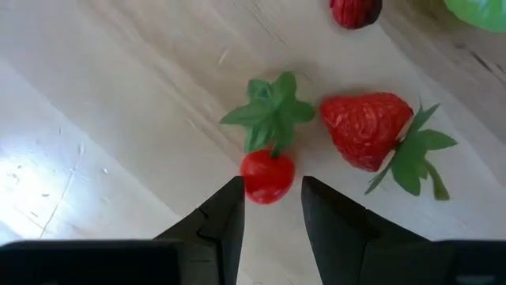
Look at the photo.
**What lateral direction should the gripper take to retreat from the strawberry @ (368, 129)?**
Left.

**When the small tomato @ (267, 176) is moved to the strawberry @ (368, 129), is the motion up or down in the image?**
Up.

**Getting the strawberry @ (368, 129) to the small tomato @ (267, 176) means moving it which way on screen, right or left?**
Left.

